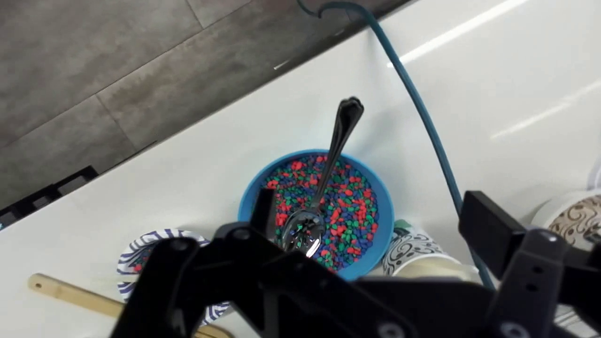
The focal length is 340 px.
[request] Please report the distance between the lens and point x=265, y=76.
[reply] Estimated at 123.6 cm.
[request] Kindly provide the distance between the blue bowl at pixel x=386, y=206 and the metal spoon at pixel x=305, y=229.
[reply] Looks like 9.8 cm.
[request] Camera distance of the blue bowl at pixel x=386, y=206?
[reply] Roughly 38.7 cm.
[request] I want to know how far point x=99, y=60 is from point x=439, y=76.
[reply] Best guess: 122.1 cm.
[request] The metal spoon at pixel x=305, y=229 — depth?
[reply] I'd say 40.8 cm.
